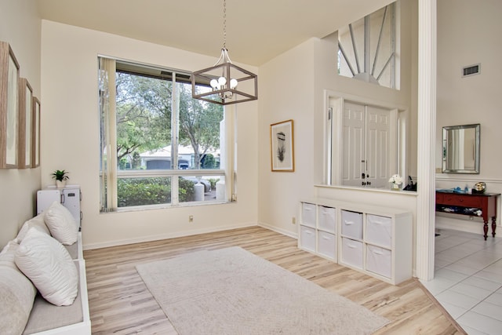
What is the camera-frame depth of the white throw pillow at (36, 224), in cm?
236.9
